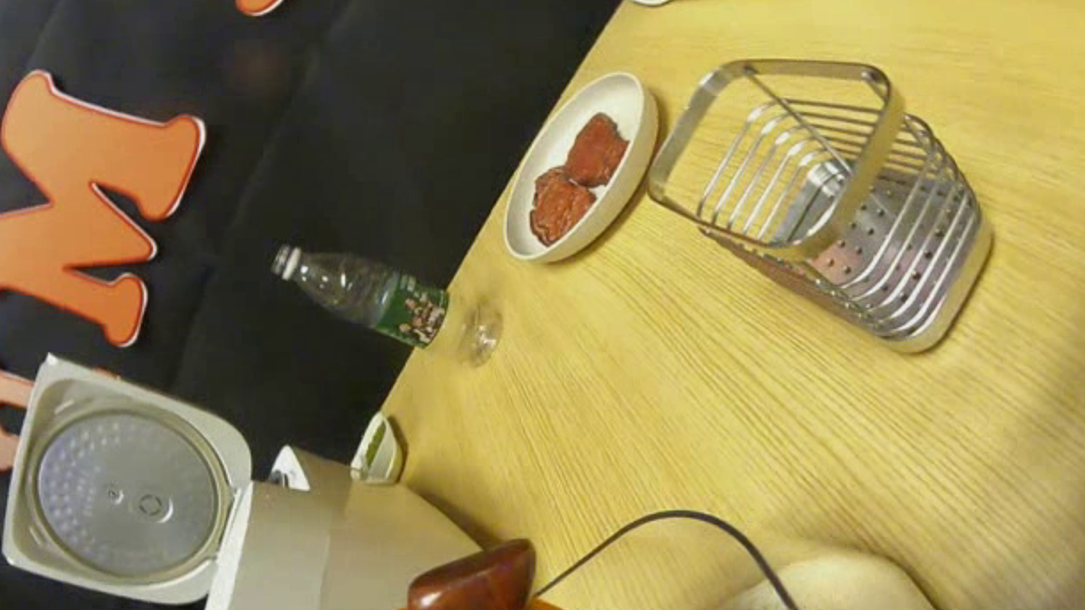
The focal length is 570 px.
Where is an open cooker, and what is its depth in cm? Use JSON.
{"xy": [294, 587], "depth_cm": 24.2}
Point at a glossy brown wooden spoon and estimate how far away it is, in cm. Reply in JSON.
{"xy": [472, 609], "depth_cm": 10.0}
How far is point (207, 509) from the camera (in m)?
0.466
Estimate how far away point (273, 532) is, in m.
0.253
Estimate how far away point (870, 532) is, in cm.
16.5
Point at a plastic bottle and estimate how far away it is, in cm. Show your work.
Pixel: (374, 297)
Opposite edges: (276, 254), (440, 325)
Apparent span = sqrt((440 - 276)**2 + (325 - 254)**2) = 179 px
True span ~ 15.5 cm
Depth = focal length * true span / apparent span = 570 * 15.5 / 179 = 49.4 cm
